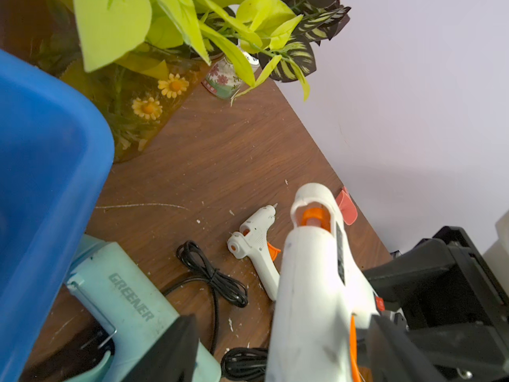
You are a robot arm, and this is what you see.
Pushing the white glue gun located at (247, 244) to the blue storage box located at (6, 141) moves it, in depth from the camera, closer
Horizontal direction the blue storage box located at (6, 141) must be moved in the image to align with the gripper: right.
In this picture, the blue storage box located at (6, 141) is positioned, with respect to the white glue gun located at (247, 244), to the left.
Vertical direction in the photo, the white glue gun located at (247, 244) to the blue storage box located at (6, 141): up.
